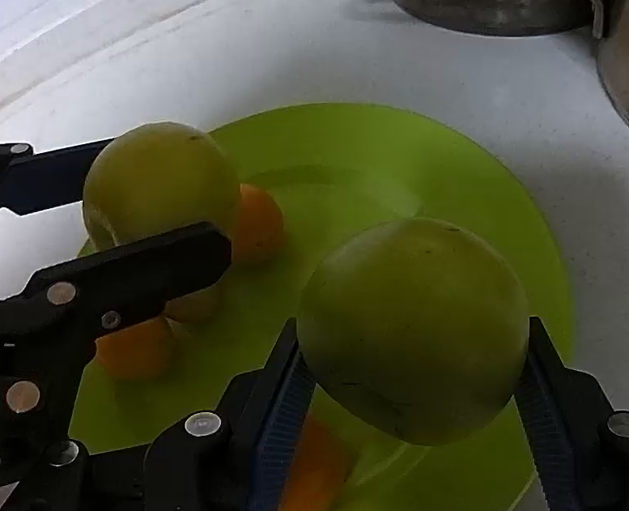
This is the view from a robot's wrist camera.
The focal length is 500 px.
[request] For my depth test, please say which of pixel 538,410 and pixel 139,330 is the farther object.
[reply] The farther one is pixel 139,330.
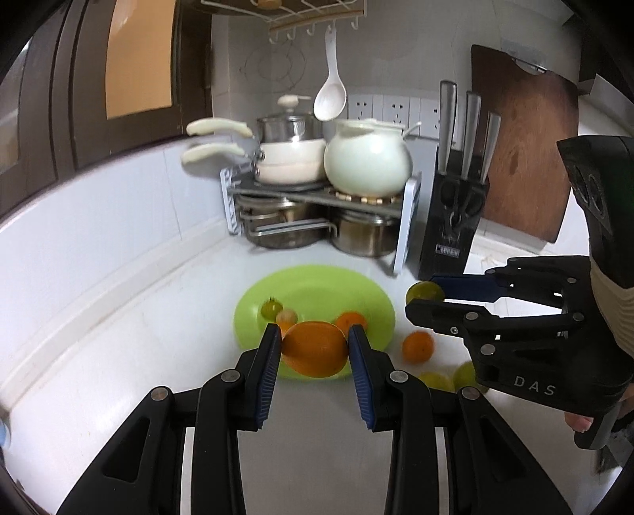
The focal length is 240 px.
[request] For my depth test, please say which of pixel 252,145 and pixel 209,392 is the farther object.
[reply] The farther one is pixel 252,145.
